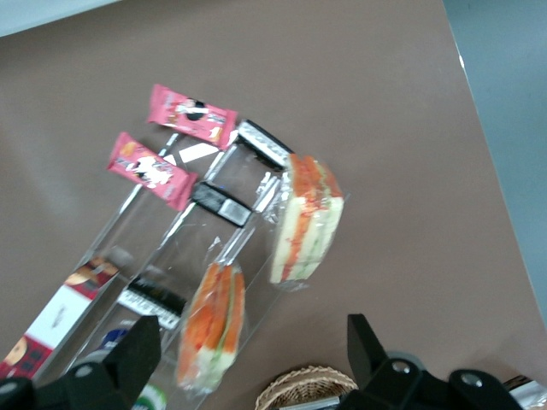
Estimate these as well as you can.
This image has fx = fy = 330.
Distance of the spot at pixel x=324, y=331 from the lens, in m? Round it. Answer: 0.57 m
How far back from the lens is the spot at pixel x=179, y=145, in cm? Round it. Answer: 52 cm
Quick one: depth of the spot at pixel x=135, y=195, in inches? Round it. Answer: 20 in
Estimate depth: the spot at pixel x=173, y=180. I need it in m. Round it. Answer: 0.46 m
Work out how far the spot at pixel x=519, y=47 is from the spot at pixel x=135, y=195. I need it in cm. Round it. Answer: 165 cm
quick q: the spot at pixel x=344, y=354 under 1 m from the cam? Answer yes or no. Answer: yes
